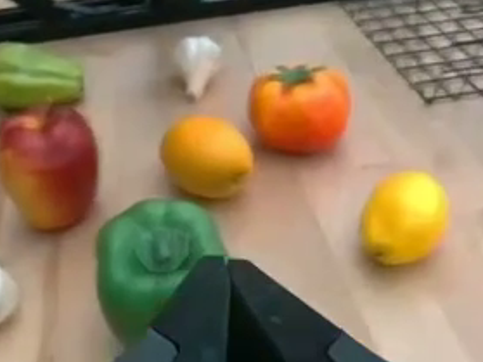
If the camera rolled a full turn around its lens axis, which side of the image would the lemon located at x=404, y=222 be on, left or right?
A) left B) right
B) right
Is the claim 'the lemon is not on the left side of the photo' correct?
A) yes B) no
A) yes
